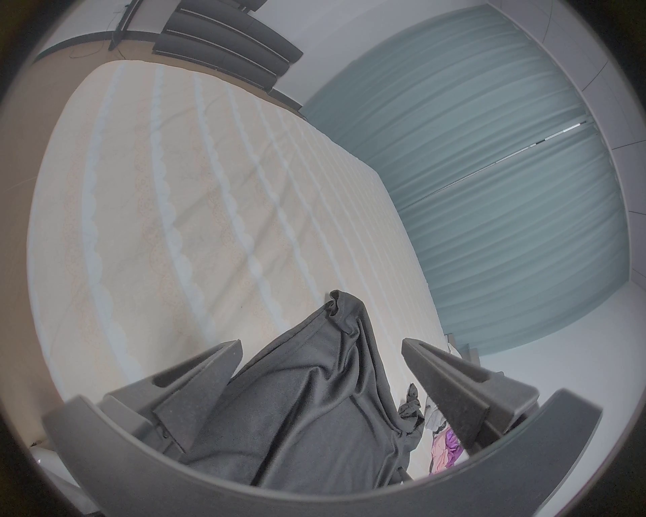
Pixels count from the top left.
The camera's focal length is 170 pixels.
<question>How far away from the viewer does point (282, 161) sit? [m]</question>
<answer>0.308 m</answer>
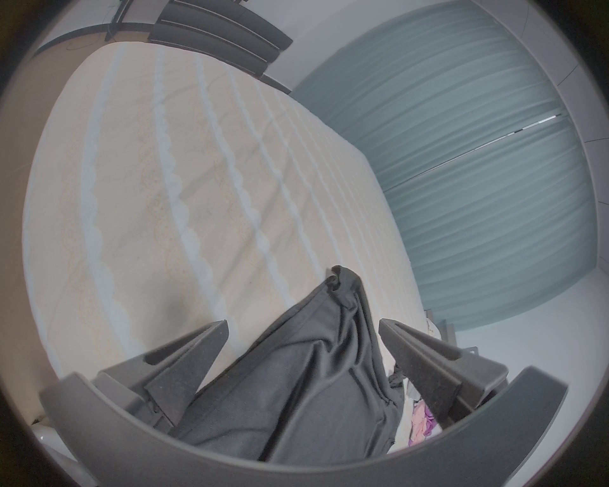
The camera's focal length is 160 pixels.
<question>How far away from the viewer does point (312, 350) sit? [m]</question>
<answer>0.175 m</answer>
